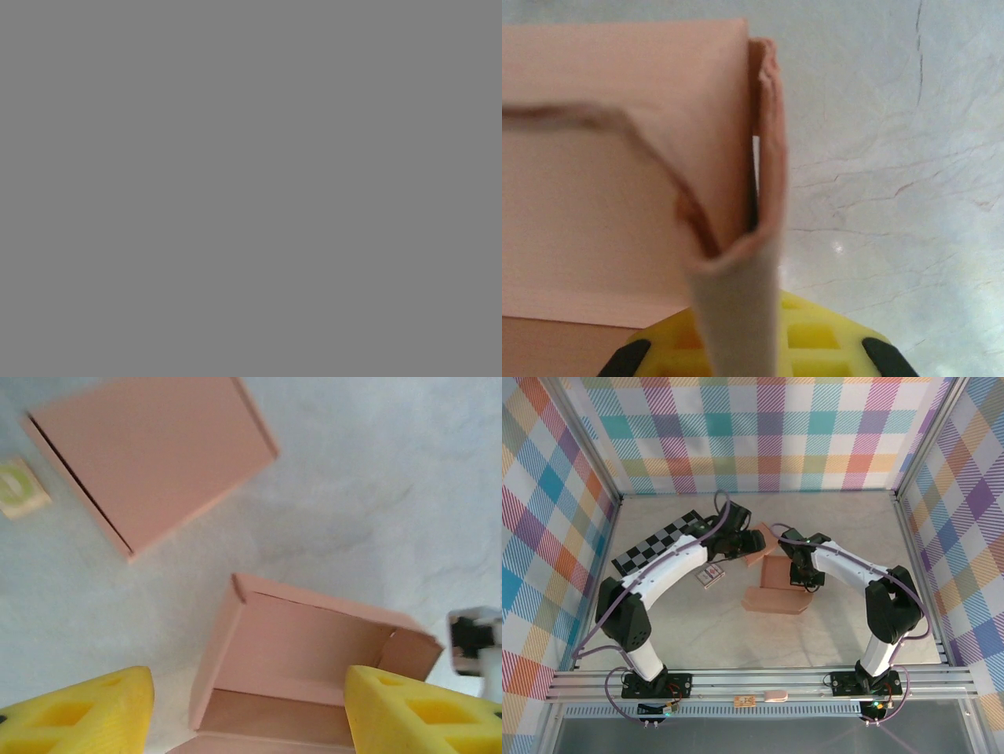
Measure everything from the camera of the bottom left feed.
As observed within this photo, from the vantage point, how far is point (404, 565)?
1.293 feet

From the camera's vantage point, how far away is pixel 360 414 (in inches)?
14.13

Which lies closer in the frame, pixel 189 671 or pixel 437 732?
pixel 437 732

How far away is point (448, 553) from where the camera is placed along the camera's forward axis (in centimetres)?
43.7

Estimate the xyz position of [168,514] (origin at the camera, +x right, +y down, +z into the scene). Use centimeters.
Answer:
(-5.5, -3.6, 21.7)

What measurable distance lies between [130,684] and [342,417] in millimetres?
361

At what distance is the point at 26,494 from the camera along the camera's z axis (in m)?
0.202

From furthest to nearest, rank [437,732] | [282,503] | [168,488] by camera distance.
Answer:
[282,503], [168,488], [437,732]

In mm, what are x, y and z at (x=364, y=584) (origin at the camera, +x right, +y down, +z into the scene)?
(139, 20, 362)

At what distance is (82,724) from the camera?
0.197 feet

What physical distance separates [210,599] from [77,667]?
11.5 cm

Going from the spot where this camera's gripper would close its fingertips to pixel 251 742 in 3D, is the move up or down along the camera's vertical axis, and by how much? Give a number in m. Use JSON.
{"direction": "down", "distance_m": 0.091}

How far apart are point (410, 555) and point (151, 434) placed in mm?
346

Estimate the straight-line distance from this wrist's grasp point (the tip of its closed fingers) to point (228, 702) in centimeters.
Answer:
16.0

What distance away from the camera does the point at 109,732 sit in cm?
6.6

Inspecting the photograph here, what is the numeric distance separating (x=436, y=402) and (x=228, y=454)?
367 mm

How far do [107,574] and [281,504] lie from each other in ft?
0.570

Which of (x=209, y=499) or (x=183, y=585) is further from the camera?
(x=183, y=585)

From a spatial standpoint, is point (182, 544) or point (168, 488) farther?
point (182, 544)

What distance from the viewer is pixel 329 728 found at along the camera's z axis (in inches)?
9.69

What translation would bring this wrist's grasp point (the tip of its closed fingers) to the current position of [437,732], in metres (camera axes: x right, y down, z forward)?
(0.035, -0.004, -0.035)

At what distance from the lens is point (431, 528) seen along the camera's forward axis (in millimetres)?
419

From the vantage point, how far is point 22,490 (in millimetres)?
201

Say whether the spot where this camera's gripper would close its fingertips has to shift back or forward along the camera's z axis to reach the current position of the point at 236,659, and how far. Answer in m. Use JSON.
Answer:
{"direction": "forward", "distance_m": 0.145}

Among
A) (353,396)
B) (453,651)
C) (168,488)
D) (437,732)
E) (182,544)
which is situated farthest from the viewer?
(353,396)

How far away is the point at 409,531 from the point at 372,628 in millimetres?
212

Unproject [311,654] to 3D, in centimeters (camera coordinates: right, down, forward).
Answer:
(5.2, 7.0, 24.7)
